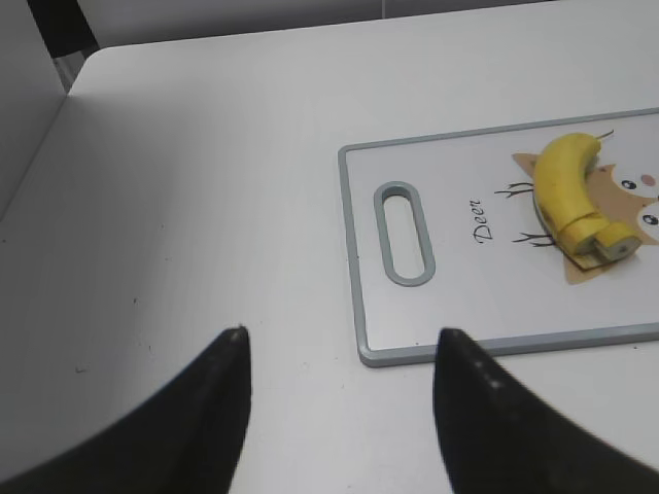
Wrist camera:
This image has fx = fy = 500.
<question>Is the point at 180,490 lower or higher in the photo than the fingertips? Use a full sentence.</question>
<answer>The point at 180,490 is lower in the photo.</answer>
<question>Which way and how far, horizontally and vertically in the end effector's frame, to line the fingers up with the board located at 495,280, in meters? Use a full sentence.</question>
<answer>It's 0.119 meters to the right and 0.095 meters down in the gripper's frame.</answer>
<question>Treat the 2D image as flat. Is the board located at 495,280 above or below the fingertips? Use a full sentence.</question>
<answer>The board located at 495,280 appears above the fingertips in the 2D image.</answer>
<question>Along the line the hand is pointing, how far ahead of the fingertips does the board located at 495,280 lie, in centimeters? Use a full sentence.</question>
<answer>Moving straight along its axis, the tool tip reaches the level of the board located at 495,280 after 24.4 centimeters.</answer>
